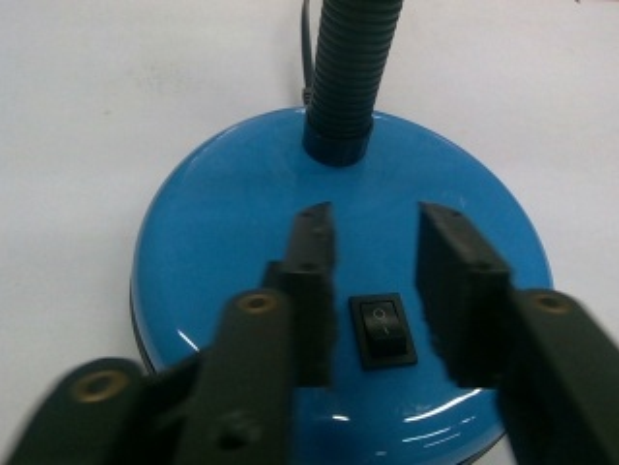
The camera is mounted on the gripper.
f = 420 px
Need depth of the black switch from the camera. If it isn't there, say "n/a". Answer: Roughly 0.11 m.
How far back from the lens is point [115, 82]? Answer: It's about 0.21 m away.
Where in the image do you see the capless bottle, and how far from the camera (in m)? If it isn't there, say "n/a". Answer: n/a
